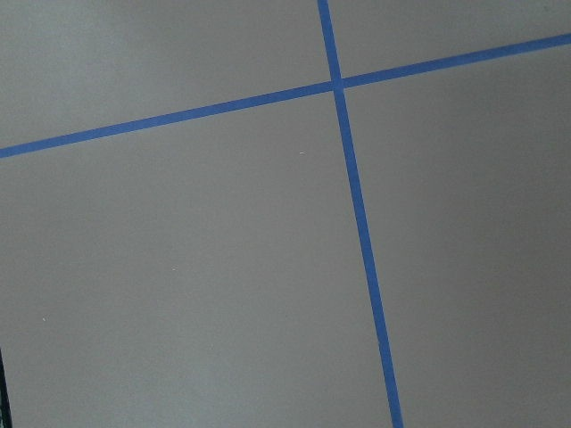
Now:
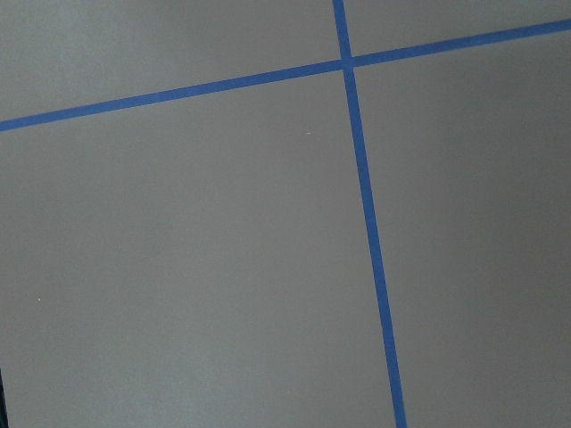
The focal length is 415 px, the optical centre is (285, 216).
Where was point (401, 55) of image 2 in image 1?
[390, 76]
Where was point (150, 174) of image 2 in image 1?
[150, 195]
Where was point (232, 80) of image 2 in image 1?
[227, 103]
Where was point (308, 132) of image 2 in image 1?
[301, 151]
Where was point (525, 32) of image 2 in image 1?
[508, 50]
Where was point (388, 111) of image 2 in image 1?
[378, 130]
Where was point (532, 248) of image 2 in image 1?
[522, 259]
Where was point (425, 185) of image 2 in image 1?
[416, 201]
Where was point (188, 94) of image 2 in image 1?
[185, 118]
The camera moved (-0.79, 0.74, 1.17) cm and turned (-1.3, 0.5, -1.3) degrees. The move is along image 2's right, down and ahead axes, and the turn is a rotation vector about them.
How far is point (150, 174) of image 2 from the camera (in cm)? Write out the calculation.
Same point in image 1: (150, 195)
Lens distortion: small
With the camera's turn undone = (150, 195) rotated by (1.3, -0.5, 1.3) degrees = (146, 182)
Parallax in y = 182 - 174 = 8 px, too small to triangulate
Depth ≈ 41.1 cm
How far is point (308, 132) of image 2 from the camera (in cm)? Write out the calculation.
Same point in image 1: (301, 151)
Lens distortion: small
With the camera's turn undone = (301, 151) rotated by (1.3, -0.5, 1.3) degrees = (299, 142)
Parallax in y = 142 - 132 = 10 px
Pixels from centre = 142 - 216 = -74 px
Depth = (focal length · move down - pixels from centre · move ahead) / parallax = (415 · 0.74 - (-74) · 1.17) / 10 = (307.1 - (-86.58)) / 10 = 393.68 / 10 = 39.4 cm
